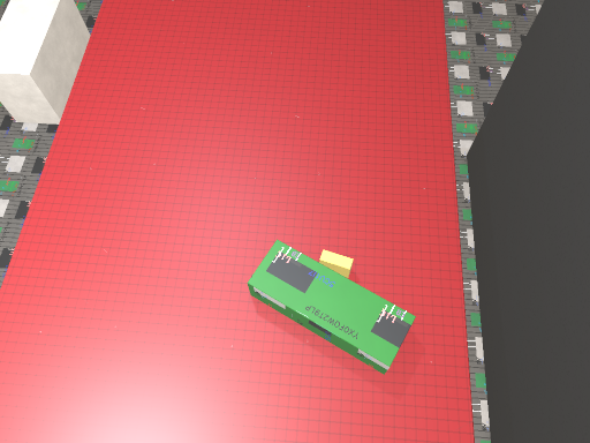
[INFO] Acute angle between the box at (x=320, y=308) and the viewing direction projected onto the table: 57 deg
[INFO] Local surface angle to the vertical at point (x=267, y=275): 90 deg
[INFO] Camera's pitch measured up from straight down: 27 deg
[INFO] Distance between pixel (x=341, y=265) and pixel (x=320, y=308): 9 cm
